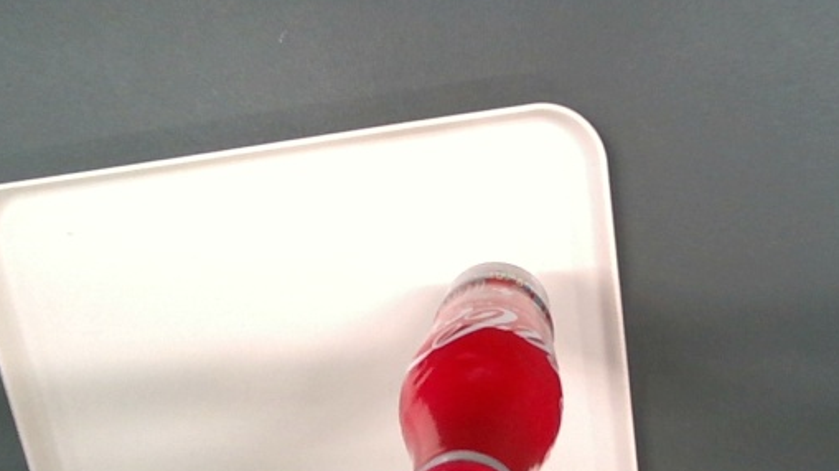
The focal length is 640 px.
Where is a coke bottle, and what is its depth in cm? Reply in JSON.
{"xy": [482, 384], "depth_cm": 17.0}
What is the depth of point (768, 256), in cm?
35.5
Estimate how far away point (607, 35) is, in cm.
33.7
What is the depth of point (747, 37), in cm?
33.3
